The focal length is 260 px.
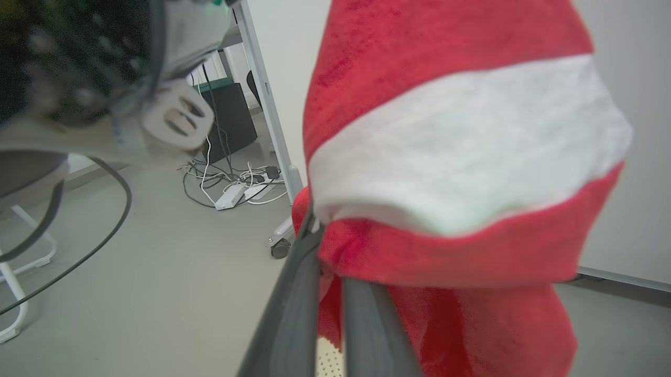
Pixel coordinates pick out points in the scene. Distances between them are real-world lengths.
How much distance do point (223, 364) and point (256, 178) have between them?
0.923 m

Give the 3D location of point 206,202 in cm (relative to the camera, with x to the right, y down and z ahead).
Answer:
(-63.1, 8.0, 127.2)

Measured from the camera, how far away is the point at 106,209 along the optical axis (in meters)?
1.419

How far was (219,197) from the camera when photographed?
129.7 centimetres

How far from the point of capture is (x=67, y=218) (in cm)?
139.7

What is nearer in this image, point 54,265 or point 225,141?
point 54,265

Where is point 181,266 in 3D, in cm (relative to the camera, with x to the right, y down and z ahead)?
(-52.5, 27.6, 87.6)

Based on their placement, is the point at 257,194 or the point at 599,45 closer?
the point at 599,45

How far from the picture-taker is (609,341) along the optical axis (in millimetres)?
452

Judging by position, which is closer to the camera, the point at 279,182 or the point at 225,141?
the point at 279,182

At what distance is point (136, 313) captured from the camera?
725 mm

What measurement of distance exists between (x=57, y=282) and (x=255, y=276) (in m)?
0.805

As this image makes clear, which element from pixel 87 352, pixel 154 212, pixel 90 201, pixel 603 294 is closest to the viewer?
pixel 603 294

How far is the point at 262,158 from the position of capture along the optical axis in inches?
65.57

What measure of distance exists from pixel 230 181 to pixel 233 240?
1.882 ft

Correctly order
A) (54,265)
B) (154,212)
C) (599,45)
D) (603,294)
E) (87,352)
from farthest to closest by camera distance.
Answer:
(154,212) → (54,265) → (87,352) → (603,294) → (599,45)

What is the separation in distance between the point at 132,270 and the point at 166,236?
18.6cm

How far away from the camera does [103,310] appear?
75.4cm

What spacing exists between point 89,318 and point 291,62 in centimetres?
96.0

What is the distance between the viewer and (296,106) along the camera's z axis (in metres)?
0.726

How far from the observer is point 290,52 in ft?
2.137

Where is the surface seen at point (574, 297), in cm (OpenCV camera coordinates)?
(53.7, 24.6, 54.4)

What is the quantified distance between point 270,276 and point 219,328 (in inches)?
7.25
